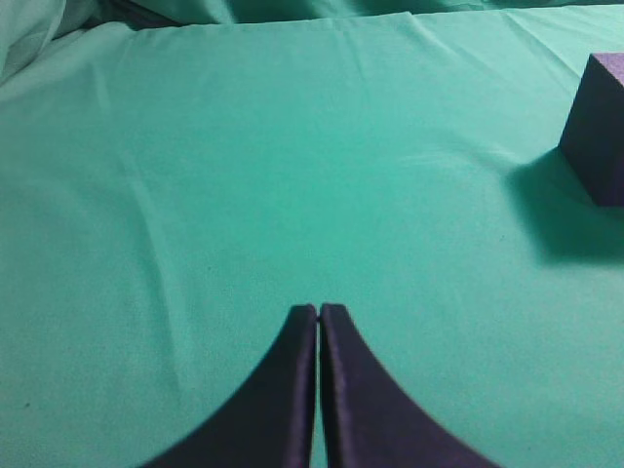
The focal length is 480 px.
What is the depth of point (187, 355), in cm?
26.5
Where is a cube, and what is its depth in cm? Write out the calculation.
Location: (597, 127)
Edges: (591, 54), (591, 198)
Size in pixels = 198 − 54 = 144 px
Real size ≈ 10.2 cm
Distance from the camera = focal length × real size / size in pixels = 480 × 10.2 / 144 = 34.0 cm
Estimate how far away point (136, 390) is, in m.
0.253
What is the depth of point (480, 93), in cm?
46.0
